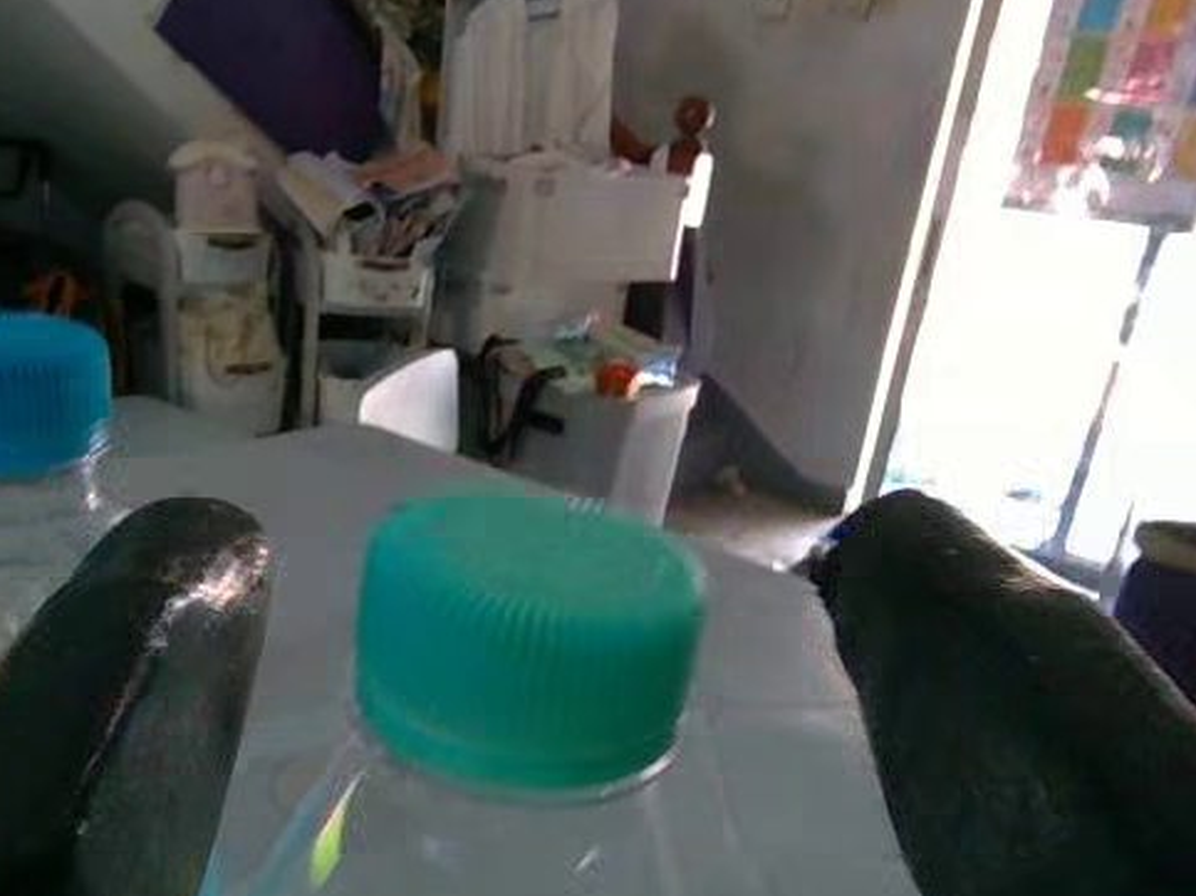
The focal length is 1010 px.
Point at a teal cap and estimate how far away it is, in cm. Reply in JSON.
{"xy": [531, 632], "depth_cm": 7.9}
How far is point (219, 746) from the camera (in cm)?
8.4
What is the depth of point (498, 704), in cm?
8.1
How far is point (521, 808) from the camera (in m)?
0.09
